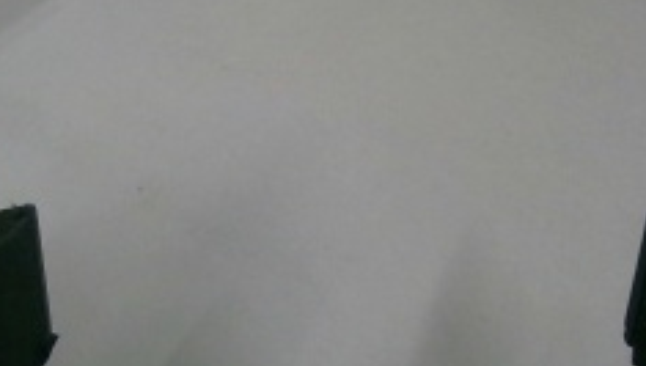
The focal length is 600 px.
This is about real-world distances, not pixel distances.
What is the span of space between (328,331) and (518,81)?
113 mm

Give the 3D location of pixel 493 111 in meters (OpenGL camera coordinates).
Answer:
(0.052, 0.022, -0.188)

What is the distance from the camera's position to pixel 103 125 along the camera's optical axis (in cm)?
15.8

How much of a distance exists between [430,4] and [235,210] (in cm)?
11.8

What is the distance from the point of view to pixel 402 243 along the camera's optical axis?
0.151m

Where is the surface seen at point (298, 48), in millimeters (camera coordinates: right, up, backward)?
(-8, 43, -192)

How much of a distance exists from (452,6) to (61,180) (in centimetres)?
14.9

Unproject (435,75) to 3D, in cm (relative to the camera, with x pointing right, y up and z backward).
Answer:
(3.6, 3.4, -19.5)

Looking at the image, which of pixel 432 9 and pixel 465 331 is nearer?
pixel 465 331

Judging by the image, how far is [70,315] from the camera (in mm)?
124

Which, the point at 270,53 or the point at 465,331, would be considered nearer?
the point at 465,331

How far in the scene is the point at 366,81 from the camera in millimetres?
187

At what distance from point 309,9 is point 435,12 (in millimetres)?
46

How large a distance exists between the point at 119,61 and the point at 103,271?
0.071m

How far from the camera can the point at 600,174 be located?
7.05 inches

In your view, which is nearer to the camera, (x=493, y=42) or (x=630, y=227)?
(x=630, y=227)

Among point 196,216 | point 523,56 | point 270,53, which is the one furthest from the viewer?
point 523,56

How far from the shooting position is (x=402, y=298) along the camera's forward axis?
0.463 ft

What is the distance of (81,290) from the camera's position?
0.419 ft

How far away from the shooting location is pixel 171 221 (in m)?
0.143

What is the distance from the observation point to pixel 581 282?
153 mm

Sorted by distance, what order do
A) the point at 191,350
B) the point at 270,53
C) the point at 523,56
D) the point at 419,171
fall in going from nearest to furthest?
the point at 191,350, the point at 419,171, the point at 270,53, the point at 523,56
